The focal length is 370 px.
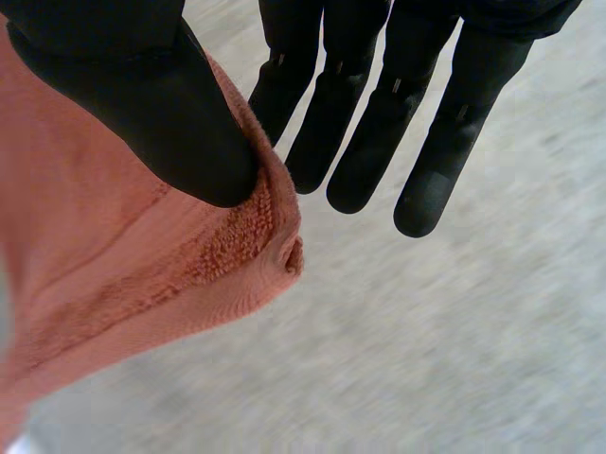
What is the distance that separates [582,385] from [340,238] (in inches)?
15.74

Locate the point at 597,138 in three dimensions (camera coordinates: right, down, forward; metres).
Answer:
(0.406, -0.116, 0.502)

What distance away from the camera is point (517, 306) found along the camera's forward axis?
506mm

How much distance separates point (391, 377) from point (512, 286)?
207 millimetres

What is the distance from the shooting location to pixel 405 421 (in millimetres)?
503

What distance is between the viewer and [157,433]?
18.71 inches

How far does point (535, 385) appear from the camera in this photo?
0.512 metres

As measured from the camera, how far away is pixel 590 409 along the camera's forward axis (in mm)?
516

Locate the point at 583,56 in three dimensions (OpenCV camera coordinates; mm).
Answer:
(381, -225, 496)

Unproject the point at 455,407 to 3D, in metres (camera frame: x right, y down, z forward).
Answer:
(0.214, 0.252, 0.507)

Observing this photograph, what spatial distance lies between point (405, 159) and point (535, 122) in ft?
0.605

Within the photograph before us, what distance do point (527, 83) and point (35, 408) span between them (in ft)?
2.506

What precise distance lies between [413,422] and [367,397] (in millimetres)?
73

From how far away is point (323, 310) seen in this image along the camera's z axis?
1.603 feet

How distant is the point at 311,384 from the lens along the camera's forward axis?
0.492m

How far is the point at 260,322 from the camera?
1.588 ft

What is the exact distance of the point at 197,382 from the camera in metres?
0.481

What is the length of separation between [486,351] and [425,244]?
172 mm
